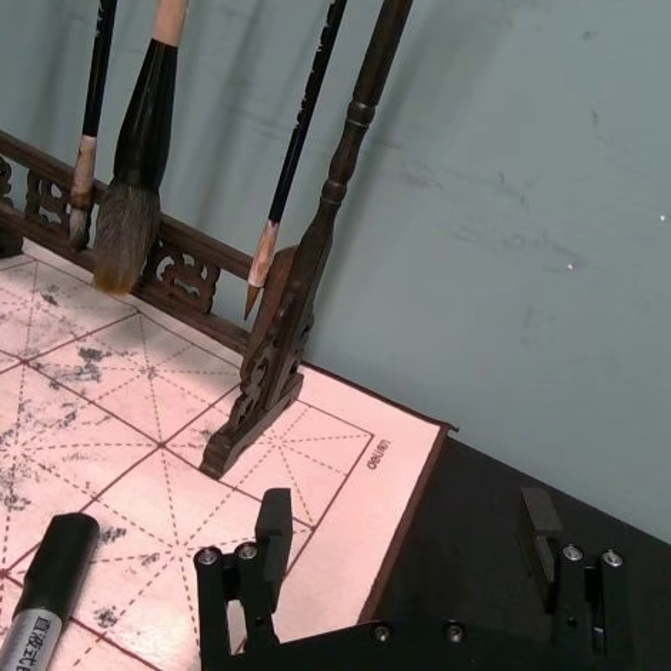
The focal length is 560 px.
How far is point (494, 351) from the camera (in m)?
0.41
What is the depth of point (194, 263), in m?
0.33
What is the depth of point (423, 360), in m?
0.43
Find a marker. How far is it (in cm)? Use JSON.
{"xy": [57, 570], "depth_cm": 22.4}
